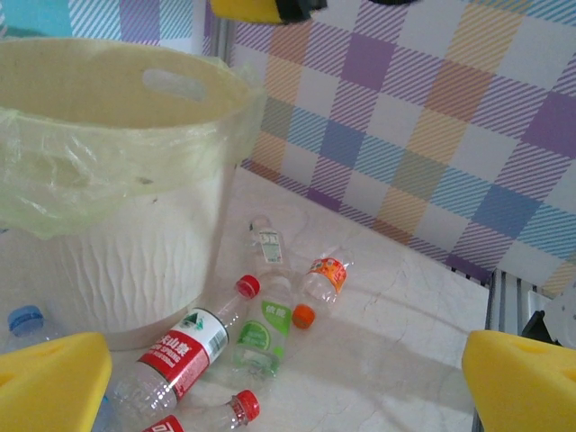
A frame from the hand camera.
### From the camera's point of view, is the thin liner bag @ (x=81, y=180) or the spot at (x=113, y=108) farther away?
the spot at (x=113, y=108)

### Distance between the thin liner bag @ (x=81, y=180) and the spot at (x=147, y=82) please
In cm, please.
approx. 25.6cm

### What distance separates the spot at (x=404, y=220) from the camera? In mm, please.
approx. 785mm

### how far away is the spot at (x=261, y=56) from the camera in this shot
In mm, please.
approx. 792mm

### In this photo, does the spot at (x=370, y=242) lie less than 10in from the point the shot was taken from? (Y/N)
N

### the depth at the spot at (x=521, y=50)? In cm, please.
approx. 56.1cm

